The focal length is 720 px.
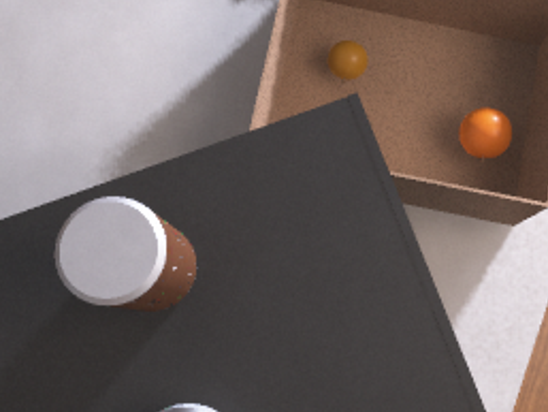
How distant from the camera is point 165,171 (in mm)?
578

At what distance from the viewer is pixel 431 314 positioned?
0.546 m

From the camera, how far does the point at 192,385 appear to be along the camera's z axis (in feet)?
1.798

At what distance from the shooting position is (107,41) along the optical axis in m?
1.150

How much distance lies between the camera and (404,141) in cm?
109.3

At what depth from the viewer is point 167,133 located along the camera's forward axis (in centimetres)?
111.9

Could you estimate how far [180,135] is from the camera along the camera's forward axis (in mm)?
1117

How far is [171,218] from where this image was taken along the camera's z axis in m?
0.571

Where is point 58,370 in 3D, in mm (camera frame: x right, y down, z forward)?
(-157, 121, 556)

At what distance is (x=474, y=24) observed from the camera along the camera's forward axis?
1.091 m
